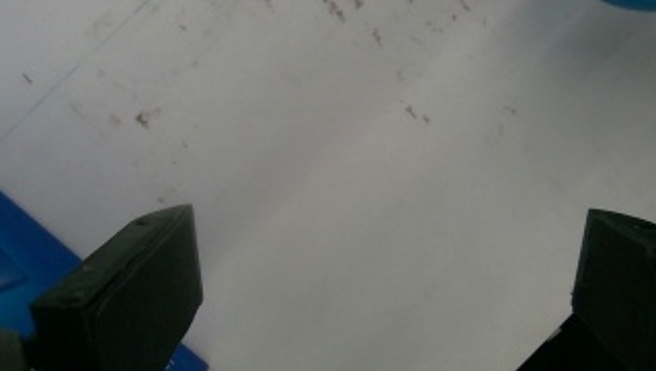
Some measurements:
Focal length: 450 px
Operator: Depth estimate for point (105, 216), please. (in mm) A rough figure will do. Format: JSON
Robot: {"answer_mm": 235}
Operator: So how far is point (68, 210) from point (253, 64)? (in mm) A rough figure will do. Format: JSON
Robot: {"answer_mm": 122}
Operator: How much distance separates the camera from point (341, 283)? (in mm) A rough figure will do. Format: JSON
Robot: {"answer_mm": 251}
